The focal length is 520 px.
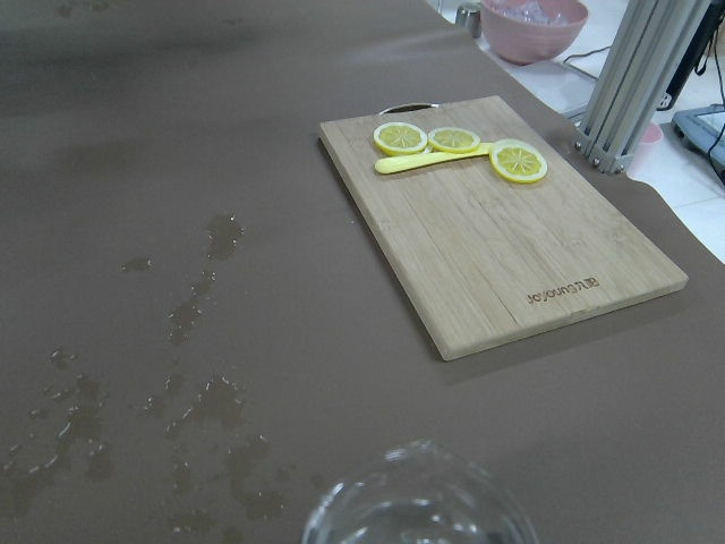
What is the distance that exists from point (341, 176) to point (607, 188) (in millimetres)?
282

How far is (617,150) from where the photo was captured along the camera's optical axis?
550mm

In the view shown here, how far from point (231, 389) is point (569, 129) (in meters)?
0.50

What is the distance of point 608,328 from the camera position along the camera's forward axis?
0.43 meters

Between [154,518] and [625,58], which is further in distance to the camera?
[625,58]

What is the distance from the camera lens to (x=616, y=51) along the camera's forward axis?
1.718 ft

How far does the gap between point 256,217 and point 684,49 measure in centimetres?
42.8

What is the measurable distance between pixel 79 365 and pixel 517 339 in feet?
1.09

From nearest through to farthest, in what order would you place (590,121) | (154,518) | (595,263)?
(154,518) < (595,263) < (590,121)

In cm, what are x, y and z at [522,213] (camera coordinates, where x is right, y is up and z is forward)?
(15.2, 5.4, 50.3)

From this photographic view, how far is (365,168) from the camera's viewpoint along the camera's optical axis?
1.773 feet

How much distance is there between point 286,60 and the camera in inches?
28.94

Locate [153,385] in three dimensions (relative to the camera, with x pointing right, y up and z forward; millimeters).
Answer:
(-151, -83, 377)

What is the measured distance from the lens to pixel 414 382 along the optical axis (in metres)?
0.39

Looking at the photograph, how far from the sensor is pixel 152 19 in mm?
803

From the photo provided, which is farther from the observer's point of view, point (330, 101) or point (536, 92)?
point (536, 92)

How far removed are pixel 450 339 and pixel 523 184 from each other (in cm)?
22.0

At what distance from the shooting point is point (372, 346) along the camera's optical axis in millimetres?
410

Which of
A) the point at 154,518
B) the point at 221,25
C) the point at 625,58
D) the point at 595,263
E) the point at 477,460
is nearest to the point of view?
the point at 154,518

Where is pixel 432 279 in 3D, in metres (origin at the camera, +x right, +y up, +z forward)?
(0.057, -0.008, 0.439)

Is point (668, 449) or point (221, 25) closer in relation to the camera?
point (668, 449)

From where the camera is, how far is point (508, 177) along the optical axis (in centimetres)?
53.2

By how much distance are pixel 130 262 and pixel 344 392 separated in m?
0.23
